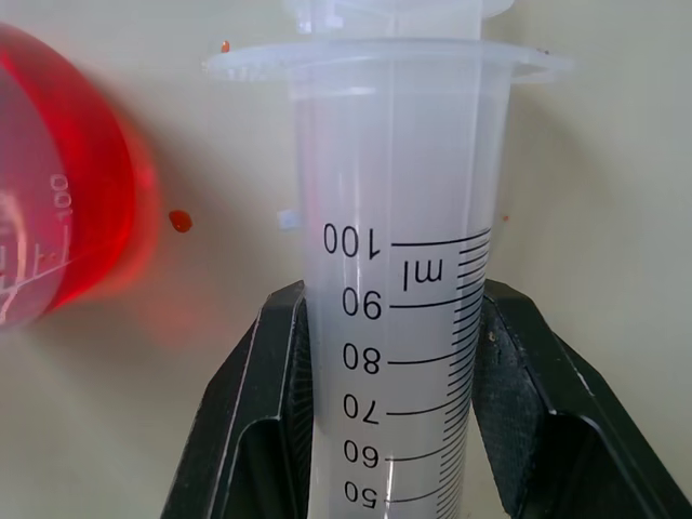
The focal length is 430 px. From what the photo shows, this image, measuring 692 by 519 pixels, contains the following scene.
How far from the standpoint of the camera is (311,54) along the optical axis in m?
0.064

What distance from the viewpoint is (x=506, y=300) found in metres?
0.074

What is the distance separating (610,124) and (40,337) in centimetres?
15.6

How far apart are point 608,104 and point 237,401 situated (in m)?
0.095

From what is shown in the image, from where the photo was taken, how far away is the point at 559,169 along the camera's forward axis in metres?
0.096

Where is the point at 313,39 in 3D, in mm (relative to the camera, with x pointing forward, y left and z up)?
(89, 6, 46)

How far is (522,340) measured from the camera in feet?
0.219

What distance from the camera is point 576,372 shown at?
0.062m

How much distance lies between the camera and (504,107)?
0.067 m

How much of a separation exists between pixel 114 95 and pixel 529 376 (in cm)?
10.5

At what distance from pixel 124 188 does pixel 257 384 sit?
67 mm

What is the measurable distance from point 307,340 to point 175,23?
0.247 ft

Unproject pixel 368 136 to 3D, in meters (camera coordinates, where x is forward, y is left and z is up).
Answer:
(0.063, -0.004, 0.018)

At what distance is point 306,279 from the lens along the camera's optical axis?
0.076 metres

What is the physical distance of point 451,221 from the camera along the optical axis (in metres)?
0.066

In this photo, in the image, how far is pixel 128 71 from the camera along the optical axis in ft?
0.322

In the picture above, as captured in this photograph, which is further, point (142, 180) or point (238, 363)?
point (142, 180)

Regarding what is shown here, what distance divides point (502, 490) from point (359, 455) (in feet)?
0.081

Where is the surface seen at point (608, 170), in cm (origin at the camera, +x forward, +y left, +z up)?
(9.6, -6.0, 2.0)

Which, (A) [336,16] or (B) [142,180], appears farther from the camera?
(B) [142,180]

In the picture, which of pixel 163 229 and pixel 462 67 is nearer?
pixel 462 67
